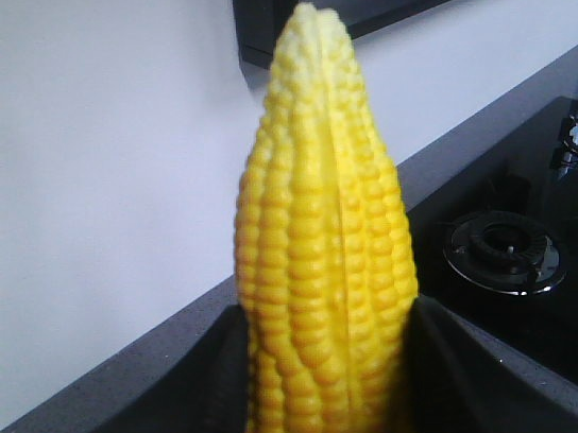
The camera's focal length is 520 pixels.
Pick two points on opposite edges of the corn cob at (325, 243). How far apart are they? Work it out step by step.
Actual span: about 3.8 cm
Endpoints: (235, 245), (409, 242)
Span in the image = sqrt((409 - 235)^2 + (245 - 242)^2) = 174 px
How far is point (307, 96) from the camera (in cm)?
10.2
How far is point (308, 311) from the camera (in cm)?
10.2
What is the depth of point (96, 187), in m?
0.495
